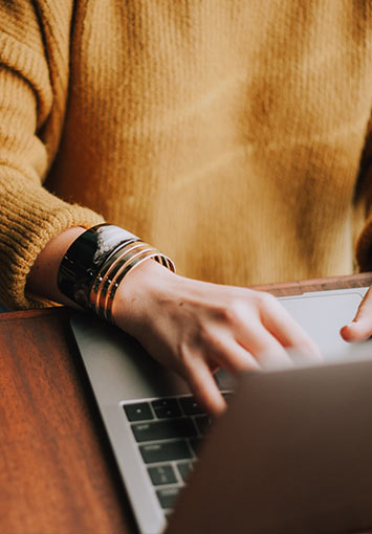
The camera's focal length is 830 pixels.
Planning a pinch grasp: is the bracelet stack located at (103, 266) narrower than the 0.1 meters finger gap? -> Yes
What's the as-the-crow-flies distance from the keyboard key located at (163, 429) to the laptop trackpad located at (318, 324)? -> 0.165 meters
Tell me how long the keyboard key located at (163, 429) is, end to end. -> 0.037 meters
